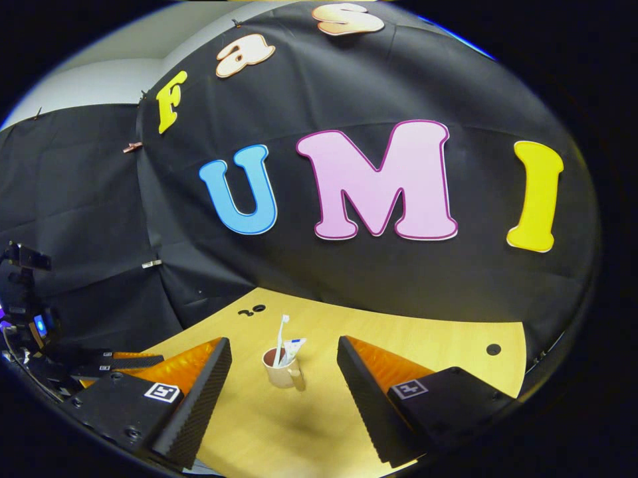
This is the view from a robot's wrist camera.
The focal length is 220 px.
For this image, is the camera closer to the spot at x=225, y=103 or not, when compared with the spot at x=452, y=182?
A: No
B: Yes
A
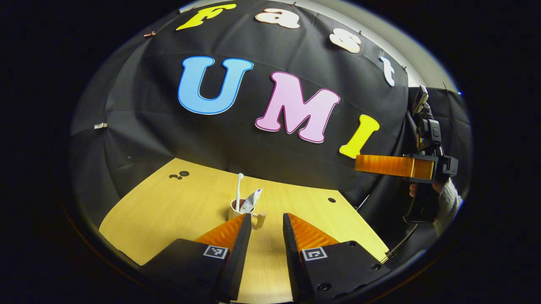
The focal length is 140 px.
For this image, is the camera closer to the spot at x=215, y=137 or not, when compared with the spot at x=221, y=222?
A: Yes
B: No
B
